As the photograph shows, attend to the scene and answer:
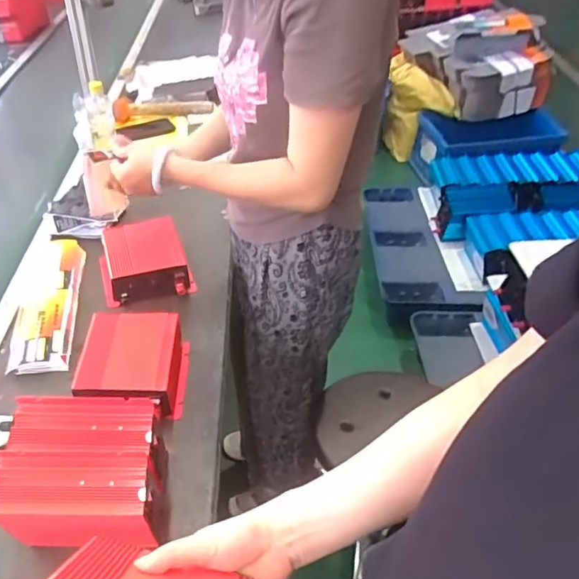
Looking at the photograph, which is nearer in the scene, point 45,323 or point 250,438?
point 45,323

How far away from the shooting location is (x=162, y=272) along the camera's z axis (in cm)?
92.3

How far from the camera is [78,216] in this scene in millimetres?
1063

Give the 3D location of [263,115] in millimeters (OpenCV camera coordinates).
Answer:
(-42, -230, 785)

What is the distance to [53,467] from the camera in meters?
0.516

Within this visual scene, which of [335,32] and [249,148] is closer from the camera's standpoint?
[335,32]

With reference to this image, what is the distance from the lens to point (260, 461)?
4.063 feet

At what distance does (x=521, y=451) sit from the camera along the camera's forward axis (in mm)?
246

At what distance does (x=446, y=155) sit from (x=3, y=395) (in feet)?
6.263

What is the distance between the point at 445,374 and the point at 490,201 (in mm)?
645

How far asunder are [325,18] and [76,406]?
0.495 metres

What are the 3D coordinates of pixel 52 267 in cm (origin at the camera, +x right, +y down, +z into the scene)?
(-45.7, -4.6, 99.6)

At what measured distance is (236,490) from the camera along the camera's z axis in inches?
56.63

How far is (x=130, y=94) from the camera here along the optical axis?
1531mm

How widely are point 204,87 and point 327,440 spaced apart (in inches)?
36.52

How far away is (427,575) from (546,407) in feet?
0.301

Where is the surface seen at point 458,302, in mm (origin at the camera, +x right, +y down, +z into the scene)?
(500, 56, 1806)

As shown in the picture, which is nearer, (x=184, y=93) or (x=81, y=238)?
(x=81, y=238)

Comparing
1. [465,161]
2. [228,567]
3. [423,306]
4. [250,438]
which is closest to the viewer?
[228,567]

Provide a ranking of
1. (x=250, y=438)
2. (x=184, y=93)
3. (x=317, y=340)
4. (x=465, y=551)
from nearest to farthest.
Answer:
1. (x=465, y=551)
2. (x=317, y=340)
3. (x=250, y=438)
4. (x=184, y=93)

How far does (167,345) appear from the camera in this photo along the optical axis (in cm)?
80.5

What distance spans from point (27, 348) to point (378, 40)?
0.632m

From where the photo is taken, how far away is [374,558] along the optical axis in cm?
29.5
